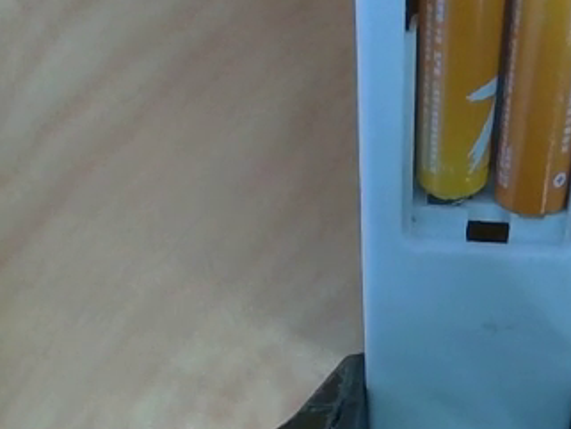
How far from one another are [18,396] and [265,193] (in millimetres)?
86

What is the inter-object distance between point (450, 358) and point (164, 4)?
0.07 meters

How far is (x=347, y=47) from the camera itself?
0.384ft

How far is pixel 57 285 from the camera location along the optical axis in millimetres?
162

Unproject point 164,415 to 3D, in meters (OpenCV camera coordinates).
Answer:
(-0.026, 0.045, 0.179)

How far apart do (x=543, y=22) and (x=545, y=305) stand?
42 millimetres

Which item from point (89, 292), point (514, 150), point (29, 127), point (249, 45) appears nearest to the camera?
point (514, 150)

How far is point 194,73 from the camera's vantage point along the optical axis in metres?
0.13

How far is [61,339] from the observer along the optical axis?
0.17m

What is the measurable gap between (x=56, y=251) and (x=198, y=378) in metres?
0.04

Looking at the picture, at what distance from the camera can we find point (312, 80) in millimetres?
122

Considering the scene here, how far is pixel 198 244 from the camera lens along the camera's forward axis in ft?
0.48

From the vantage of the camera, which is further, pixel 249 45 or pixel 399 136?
pixel 249 45

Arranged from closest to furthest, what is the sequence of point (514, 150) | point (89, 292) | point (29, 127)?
point (514, 150) → point (29, 127) → point (89, 292)

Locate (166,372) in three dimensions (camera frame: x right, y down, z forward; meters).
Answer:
(-0.024, 0.034, 0.171)

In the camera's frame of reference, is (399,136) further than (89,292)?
No

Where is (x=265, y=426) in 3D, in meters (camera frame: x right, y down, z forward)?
(-0.004, 0.047, 0.174)

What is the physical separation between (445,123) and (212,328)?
0.08 metres

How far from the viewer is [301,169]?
0.13 m

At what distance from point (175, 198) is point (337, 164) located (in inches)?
1.20

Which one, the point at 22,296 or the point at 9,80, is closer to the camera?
the point at 9,80

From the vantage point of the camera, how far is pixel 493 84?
0.305 feet

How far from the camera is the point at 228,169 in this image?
0.14m
